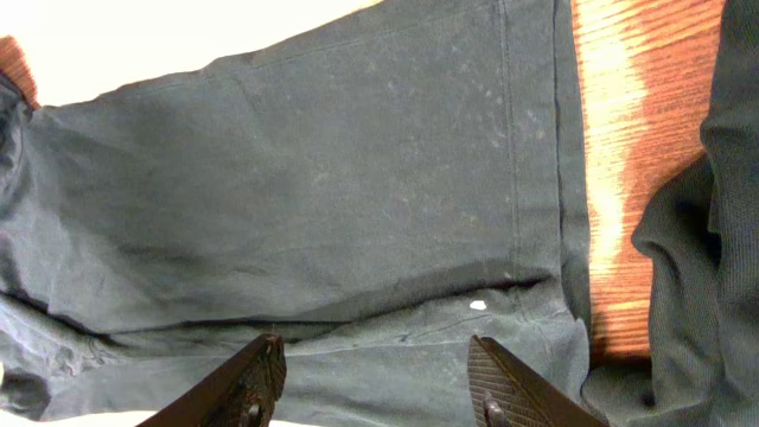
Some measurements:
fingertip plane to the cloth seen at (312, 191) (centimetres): 15.0
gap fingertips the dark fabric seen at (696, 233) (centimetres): 15.9
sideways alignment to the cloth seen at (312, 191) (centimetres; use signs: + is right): -4.0
